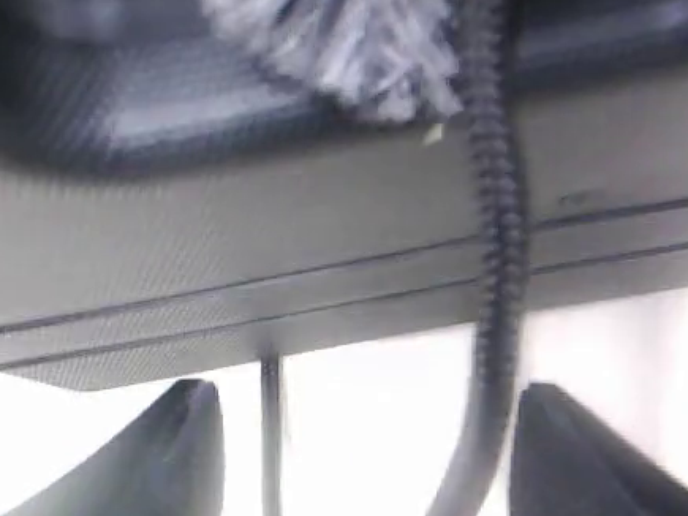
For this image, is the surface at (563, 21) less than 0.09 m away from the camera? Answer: No
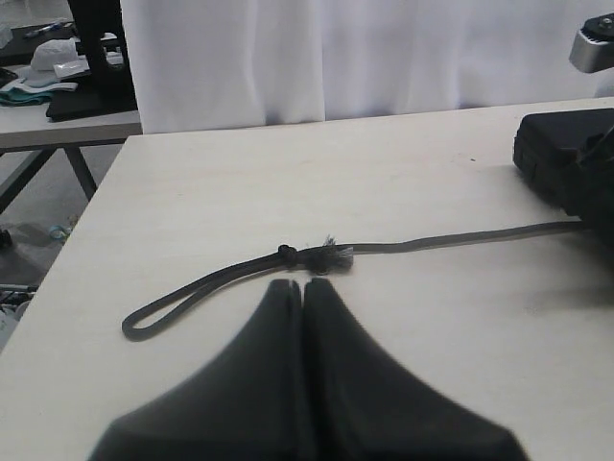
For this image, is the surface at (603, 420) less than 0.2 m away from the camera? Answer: No
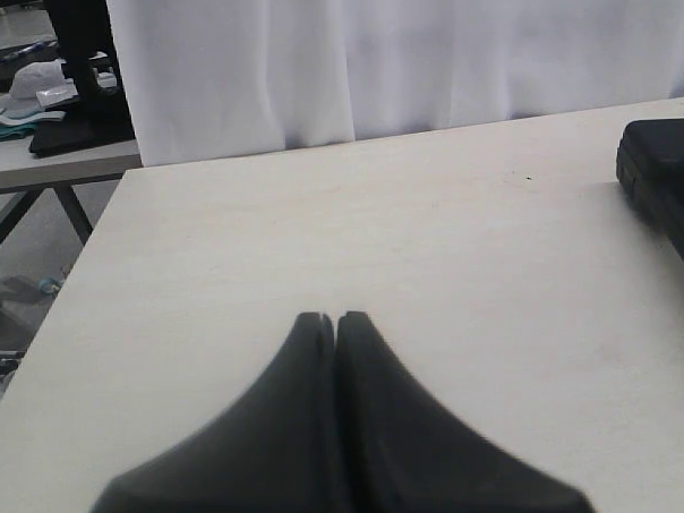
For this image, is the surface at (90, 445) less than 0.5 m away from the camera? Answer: Yes
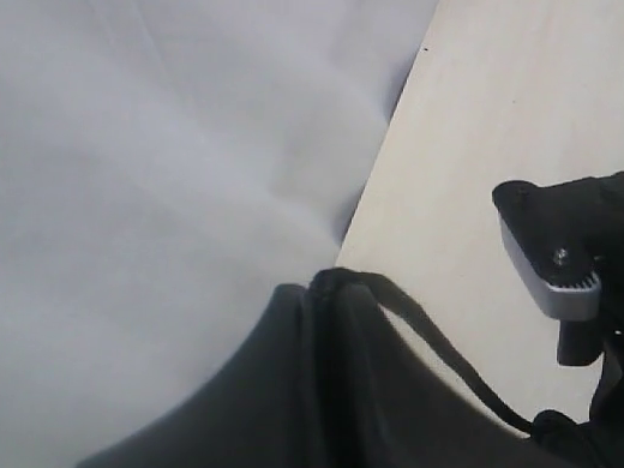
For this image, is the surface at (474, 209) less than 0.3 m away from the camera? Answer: No
